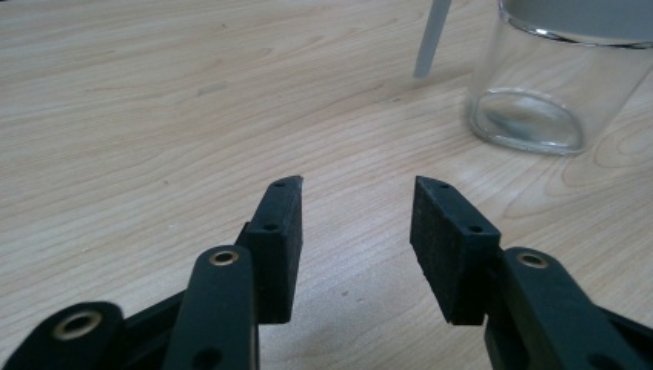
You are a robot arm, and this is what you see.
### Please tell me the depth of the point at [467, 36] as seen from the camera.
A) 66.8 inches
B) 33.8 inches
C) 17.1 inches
C

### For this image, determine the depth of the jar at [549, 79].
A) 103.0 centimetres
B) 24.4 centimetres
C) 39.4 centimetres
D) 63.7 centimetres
B

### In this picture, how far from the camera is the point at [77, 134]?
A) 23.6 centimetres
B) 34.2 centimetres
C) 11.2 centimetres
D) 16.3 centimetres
A

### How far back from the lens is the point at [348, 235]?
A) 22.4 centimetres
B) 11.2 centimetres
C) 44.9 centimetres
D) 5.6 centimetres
A

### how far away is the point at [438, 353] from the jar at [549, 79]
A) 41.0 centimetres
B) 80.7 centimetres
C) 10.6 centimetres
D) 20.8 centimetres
D

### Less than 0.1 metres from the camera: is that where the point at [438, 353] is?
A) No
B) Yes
A

